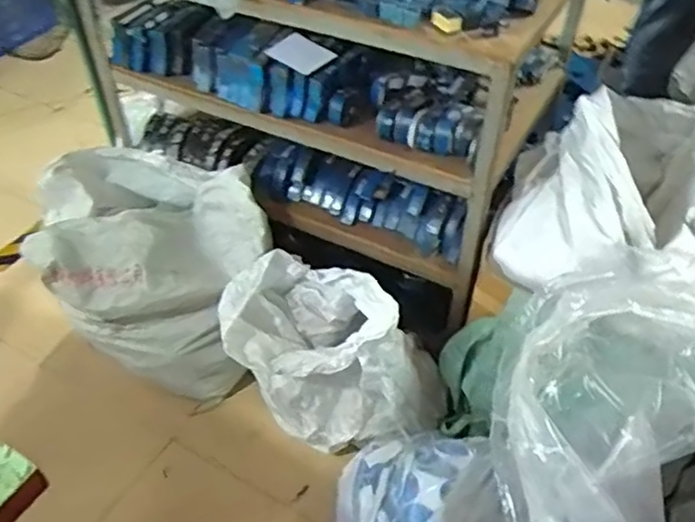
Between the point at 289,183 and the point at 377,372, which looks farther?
the point at 289,183

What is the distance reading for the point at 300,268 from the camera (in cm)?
157.3

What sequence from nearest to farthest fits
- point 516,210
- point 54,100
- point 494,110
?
point 494,110 → point 516,210 → point 54,100

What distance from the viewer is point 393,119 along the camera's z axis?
4.561 ft

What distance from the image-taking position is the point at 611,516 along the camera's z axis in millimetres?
562

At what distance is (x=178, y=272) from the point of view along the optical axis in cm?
152.1

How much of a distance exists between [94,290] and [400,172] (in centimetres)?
74.3

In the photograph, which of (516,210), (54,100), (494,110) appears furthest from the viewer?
(54,100)

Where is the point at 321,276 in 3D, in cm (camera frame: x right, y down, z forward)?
(-6.3, 3.6, 155.3)

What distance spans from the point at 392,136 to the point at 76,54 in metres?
1.125

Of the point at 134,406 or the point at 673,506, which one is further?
the point at 134,406

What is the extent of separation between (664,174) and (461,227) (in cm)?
52.4

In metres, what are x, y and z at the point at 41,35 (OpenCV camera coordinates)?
(-0.903, -0.666, 1.909)

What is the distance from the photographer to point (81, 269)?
1.463 meters

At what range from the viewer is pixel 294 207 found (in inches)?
65.79

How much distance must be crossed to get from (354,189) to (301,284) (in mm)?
277

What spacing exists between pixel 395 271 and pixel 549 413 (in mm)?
1132

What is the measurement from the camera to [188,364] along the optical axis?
1.632 m

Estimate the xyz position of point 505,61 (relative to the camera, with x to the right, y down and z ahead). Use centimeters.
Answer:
(29.6, -37.3, 121.1)

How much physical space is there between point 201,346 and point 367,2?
899 mm

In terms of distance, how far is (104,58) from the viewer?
1626mm

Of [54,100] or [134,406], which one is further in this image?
[54,100]

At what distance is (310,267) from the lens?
1583 mm
